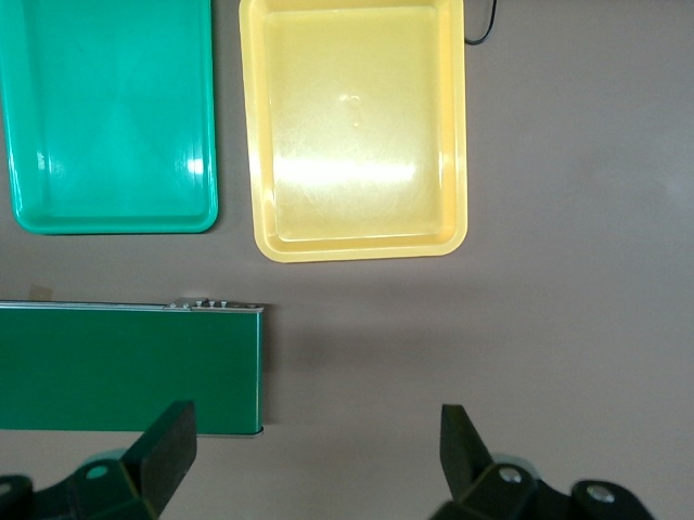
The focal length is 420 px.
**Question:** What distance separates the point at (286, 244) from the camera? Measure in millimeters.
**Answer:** The camera is 538 mm from the point at (286, 244).

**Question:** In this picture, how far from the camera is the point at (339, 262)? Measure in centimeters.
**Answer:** About 54.8 cm from the camera.

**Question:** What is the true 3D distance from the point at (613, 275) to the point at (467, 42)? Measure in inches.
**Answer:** Somewhere around 14.1 in.

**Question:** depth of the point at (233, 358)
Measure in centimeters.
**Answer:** The depth is 49.6 cm.

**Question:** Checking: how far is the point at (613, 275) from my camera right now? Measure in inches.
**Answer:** The point at (613, 275) sits about 21.9 in away.

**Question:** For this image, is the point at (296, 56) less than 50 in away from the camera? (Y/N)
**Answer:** Y

